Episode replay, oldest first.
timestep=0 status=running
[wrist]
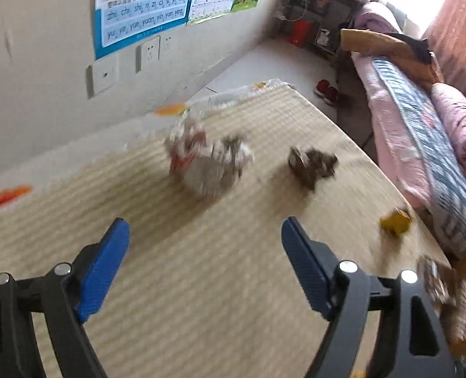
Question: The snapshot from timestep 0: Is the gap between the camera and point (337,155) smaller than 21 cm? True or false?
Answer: false

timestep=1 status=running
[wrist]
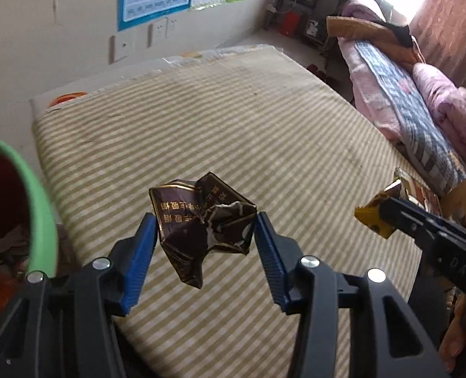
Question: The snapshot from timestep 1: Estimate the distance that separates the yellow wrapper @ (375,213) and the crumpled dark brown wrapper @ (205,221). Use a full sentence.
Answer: Measured in 3D, the distance from the yellow wrapper @ (375,213) to the crumpled dark brown wrapper @ (205,221) is 14.8 cm.

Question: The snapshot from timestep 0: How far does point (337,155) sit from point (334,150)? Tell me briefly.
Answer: Point (334,150) and point (337,155) are 1.1 cm apart.

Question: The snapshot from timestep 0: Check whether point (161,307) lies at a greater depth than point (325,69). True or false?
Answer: false

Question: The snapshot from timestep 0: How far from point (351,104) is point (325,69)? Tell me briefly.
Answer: Going straight from point (325,69) to point (351,104) covers 75.3 cm.

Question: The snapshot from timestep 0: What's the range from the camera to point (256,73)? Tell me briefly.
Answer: The z-distance from the camera to point (256,73) is 134.3 cm.

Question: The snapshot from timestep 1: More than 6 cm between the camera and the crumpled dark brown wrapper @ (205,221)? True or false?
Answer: true

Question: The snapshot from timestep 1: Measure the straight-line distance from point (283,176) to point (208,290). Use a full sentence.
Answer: The real-world distance between point (283,176) and point (208,290) is approximately 15.8 cm.

